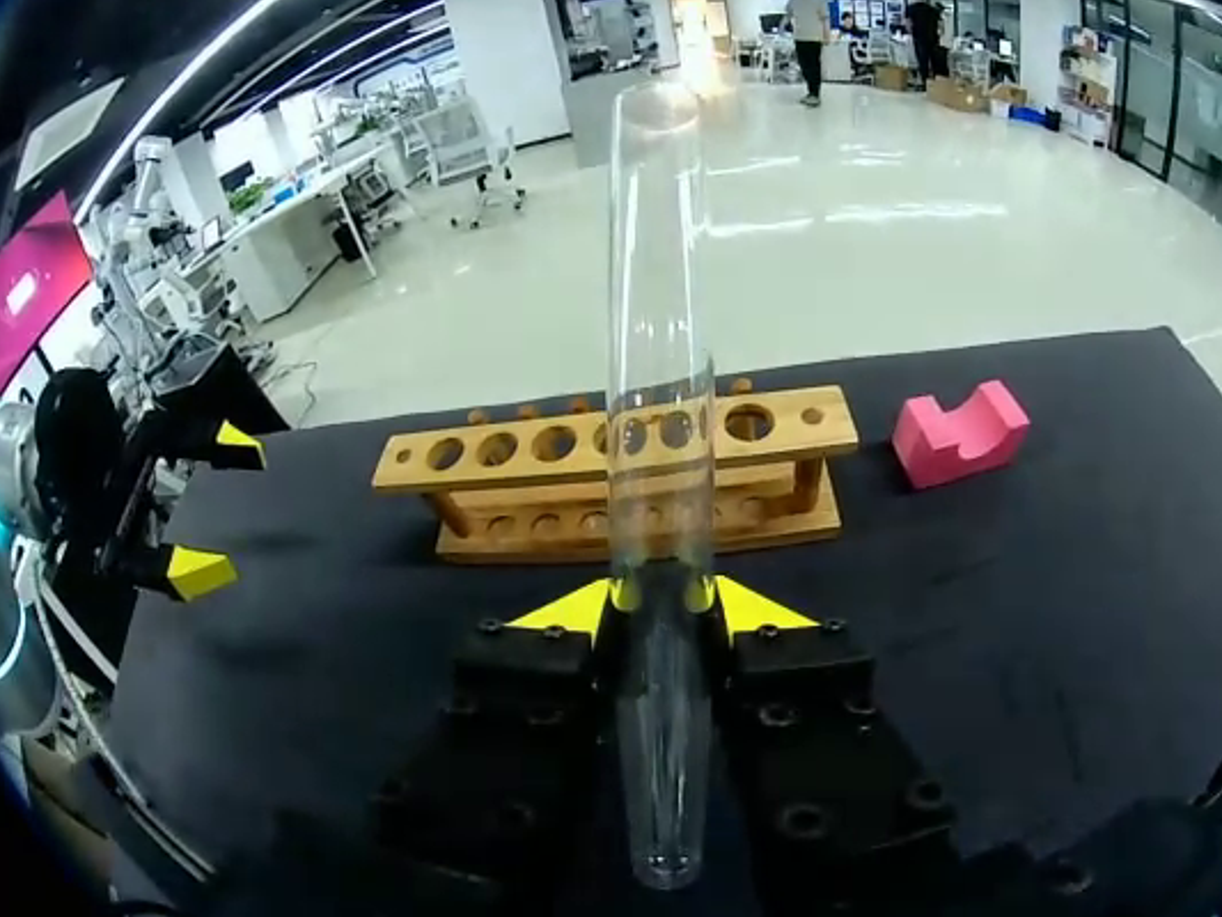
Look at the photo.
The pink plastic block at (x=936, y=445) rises 1.6 inches from the table.
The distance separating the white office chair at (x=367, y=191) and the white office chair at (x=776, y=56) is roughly 201.3 inches.
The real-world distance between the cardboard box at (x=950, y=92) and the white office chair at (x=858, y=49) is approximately 56.7 inches.
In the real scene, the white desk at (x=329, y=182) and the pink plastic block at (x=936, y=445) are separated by 138.6 inches, point to point.
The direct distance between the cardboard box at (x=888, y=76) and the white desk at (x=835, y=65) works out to 27.9 inches.
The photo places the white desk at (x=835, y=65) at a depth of 192.2 inches.
